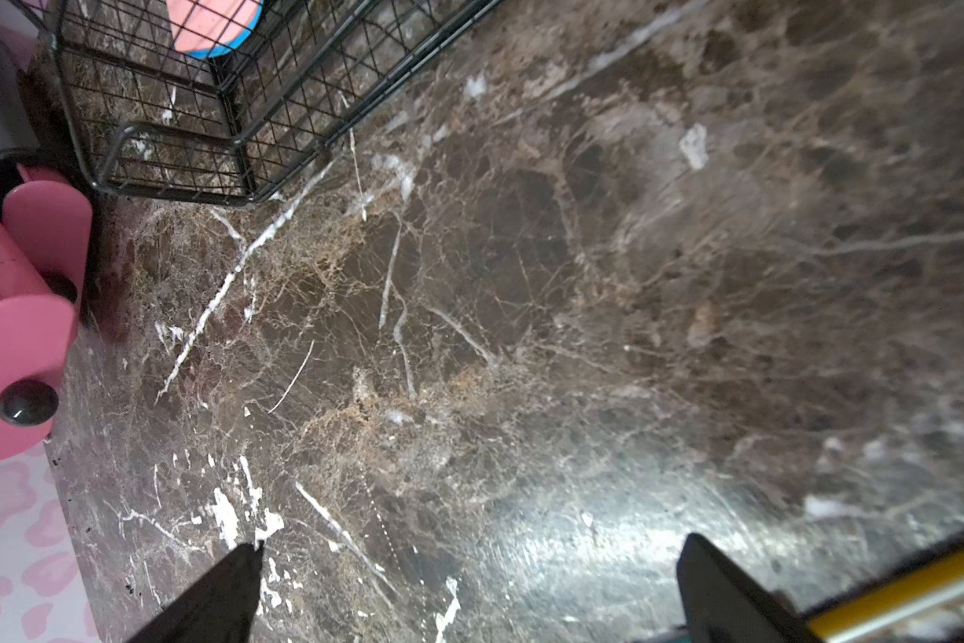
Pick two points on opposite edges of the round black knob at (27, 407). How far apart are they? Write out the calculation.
Physical size ≈ 3.3 cm
Opposite edges: (27, 379), (27, 426)
Apparent size = 426 - 379 = 47 px
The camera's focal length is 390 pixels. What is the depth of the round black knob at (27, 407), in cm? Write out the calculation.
Distance from the camera = focal length * physical size / apparent size = 390 * 3.3 / 47 = 27.4 cm
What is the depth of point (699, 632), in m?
0.08
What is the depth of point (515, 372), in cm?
15.3
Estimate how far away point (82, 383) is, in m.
0.43
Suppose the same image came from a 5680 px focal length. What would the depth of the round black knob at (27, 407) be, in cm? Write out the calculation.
Distance from the camera = focal length * physical size / apparent size = 5680 * 3.3 / 47 = 398.8 cm
